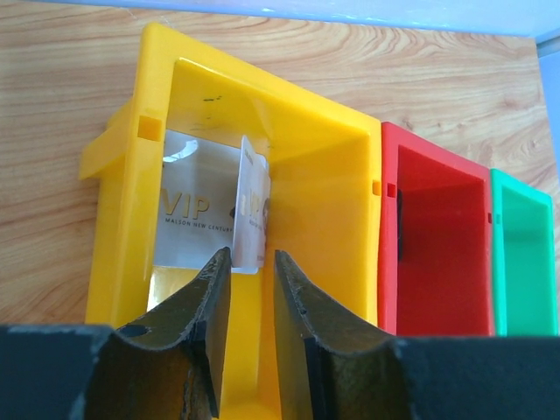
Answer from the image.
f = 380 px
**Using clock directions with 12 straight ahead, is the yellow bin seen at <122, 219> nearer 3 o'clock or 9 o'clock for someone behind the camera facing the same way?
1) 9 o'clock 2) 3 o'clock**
1)

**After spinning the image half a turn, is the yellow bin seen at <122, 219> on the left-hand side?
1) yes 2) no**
2)

